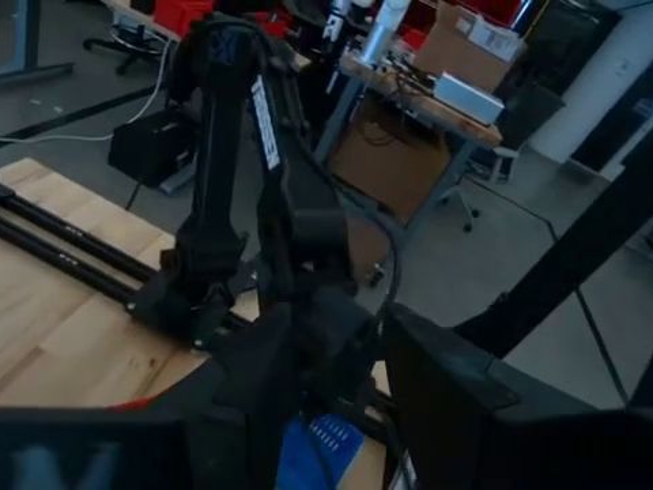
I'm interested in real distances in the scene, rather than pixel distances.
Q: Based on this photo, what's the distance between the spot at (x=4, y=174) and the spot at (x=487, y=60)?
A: 2.08 meters
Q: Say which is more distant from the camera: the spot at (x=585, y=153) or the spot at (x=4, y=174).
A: The spot at (x=585, y=153)
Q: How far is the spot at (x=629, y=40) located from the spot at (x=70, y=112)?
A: 6.05 meters
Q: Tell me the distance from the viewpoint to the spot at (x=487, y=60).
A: 2.14 meters
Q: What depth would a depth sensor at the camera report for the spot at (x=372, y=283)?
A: 2.43 meters
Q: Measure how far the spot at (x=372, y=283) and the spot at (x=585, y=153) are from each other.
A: 5.14 meters
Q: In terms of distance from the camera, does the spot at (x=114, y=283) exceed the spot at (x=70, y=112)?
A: No
